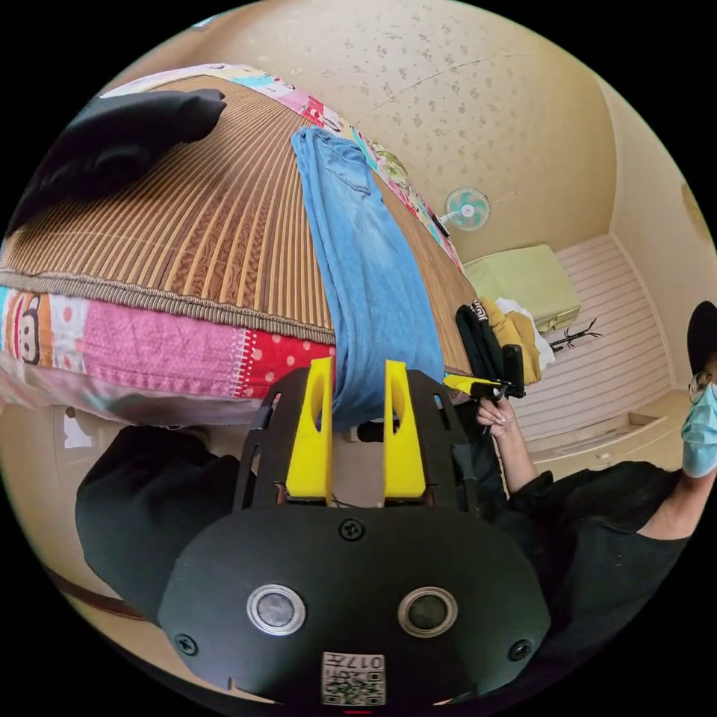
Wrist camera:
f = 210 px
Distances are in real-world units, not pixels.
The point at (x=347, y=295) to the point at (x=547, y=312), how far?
roughly 231.9 centimeters

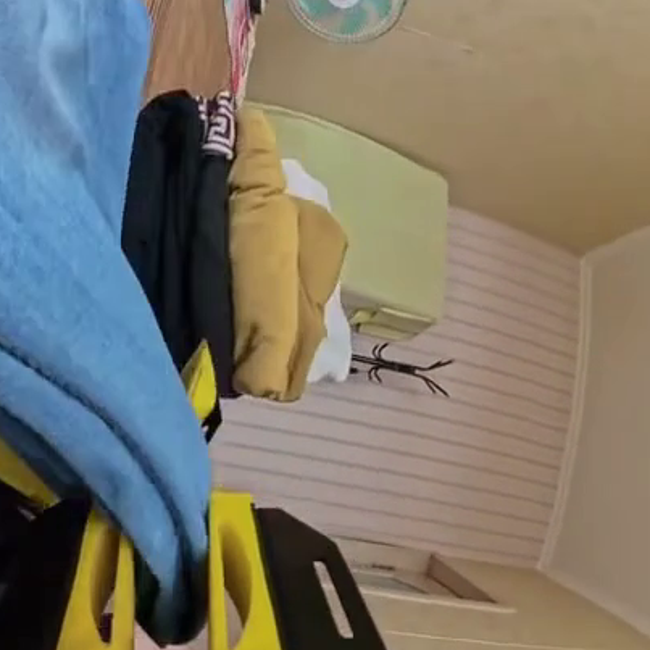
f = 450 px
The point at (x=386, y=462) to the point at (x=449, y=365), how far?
roughly 64.3 centimeters

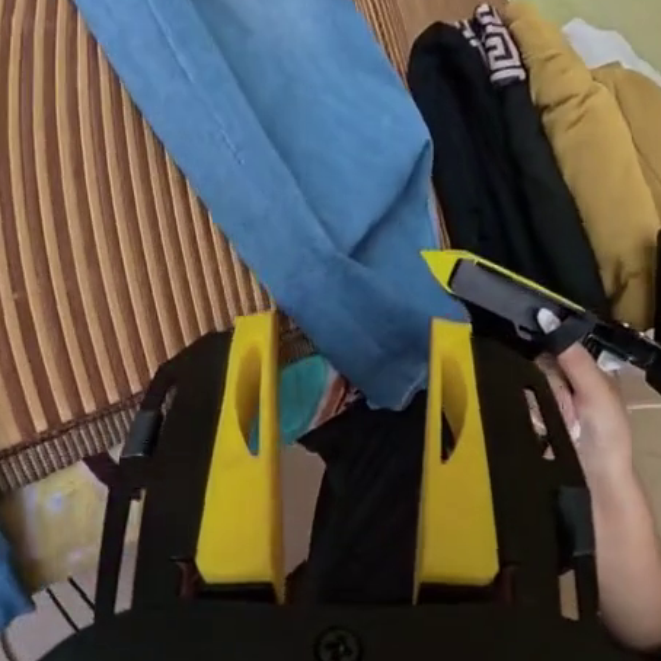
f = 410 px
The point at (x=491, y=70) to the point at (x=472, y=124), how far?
roughly 5.1 centimeters

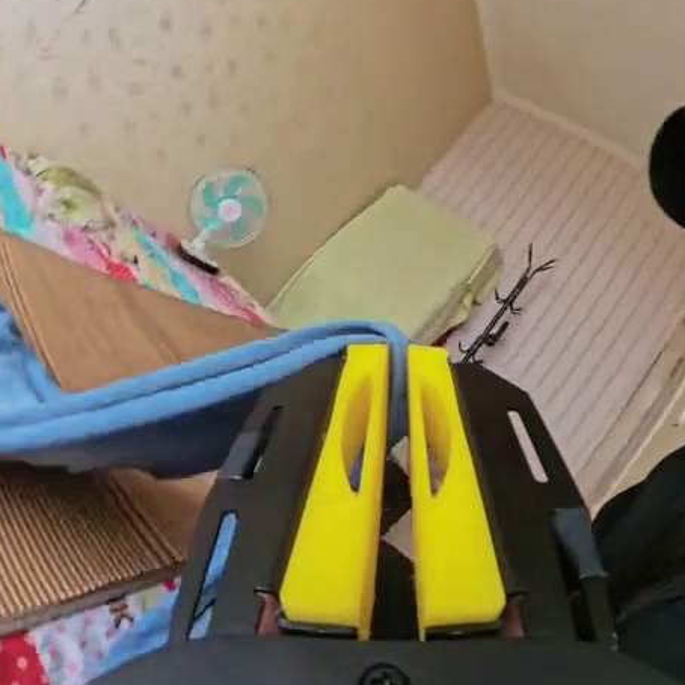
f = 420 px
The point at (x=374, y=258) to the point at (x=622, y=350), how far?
roughly 160.8 centimeters

